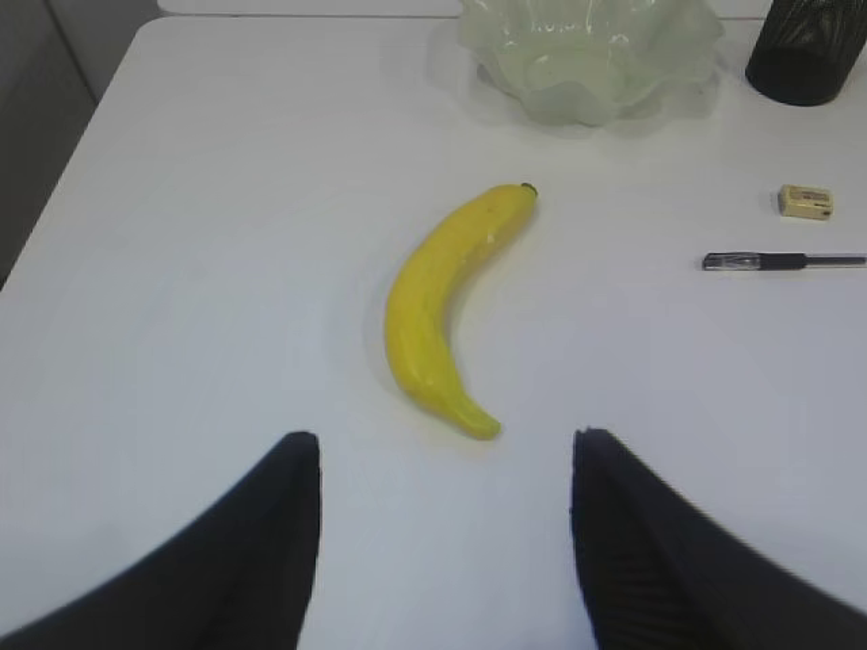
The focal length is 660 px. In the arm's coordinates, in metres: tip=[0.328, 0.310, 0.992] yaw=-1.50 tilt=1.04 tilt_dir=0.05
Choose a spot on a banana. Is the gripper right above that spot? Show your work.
Banana: pixel (489, 222)
Where the gripper would land: below the image
Offset right in the image ≈ 0.039 m
Offset up in the image ≈ 0.263 m
Image right, in the arm's axes = (cos(yaw), sin(yaw)) = (cos(-1.50), sin(-1.50)) = (0.071, -0.997)
Image up, in the arm's axes = (-sin(yaw), cos(yaw)) = (0.997, 0.071)
Move = offset right · image right + offset up · image up = 0.039 · (0.071, -0.997) + 0.263 · (0.997, 0.071) = (0.265, -0.020) m
Goal = tip + move = (0.328, 0.310) + (0.265, -0.020) = (0.593, 0.290) m
Length of the move = √(0.265² + (-0.020)²) = 0.266 m
Lined up (within 0.02 m)? 0.266 ≥ 0.02, so no
